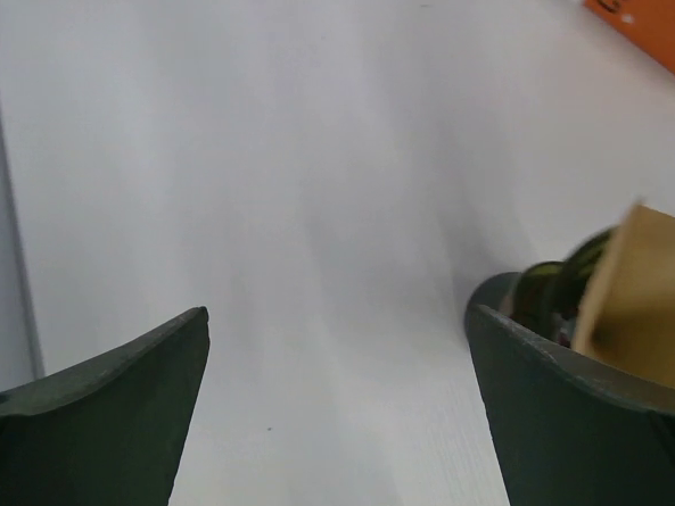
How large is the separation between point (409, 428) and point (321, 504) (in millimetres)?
102

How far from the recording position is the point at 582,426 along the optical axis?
0.256 feet

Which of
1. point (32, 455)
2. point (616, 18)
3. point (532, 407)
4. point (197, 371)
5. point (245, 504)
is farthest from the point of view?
point (616, 18)

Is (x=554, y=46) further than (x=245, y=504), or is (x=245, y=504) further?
(x=554, y=46)

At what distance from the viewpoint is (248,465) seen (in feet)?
1.29

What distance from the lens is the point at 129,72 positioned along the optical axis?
0.46 metres

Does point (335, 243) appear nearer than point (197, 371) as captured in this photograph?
No

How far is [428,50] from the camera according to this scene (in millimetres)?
439

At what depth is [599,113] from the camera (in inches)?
16.51

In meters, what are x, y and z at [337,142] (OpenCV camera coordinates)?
(0.000, -0.106, 0.431)

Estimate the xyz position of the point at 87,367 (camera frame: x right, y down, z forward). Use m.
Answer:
(-0.053, 0.025, 0.094)

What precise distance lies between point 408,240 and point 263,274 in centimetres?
13.8

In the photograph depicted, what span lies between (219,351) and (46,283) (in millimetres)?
184

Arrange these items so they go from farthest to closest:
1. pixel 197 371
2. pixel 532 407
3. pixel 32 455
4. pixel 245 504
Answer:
pixel 245 504
pixel 197 371
pixel 532 407
pixel 32 455

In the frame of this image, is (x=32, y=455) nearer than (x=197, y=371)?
Yes

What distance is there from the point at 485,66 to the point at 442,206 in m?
0.15

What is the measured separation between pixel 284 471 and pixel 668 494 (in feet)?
1.25

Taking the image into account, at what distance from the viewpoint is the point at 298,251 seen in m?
0.42

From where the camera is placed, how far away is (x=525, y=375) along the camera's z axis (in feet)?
0.33

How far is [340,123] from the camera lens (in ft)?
1.42

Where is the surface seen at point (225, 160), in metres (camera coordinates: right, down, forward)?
(-0.108, -0.090, 0.435)

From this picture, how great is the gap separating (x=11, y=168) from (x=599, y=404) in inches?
21.23

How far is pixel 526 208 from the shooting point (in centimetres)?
41.1
